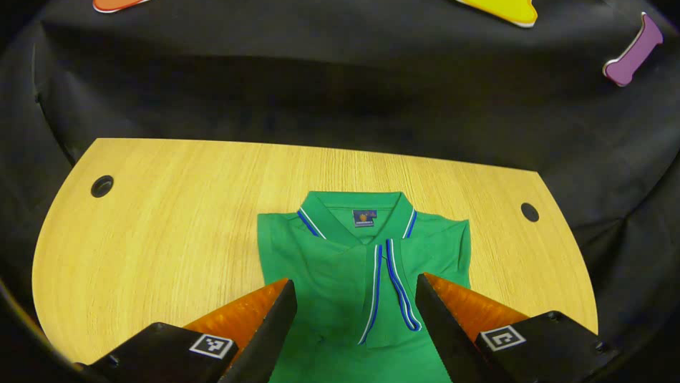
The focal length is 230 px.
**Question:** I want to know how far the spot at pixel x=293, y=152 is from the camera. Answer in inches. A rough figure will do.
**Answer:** 15

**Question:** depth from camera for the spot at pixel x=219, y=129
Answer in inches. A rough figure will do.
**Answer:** 15

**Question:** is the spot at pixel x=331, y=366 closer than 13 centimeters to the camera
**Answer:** no

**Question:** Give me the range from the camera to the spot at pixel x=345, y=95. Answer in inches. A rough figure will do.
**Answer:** 13

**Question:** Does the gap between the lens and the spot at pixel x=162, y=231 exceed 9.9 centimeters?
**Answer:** yes

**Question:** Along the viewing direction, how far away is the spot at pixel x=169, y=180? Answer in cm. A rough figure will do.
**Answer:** 30

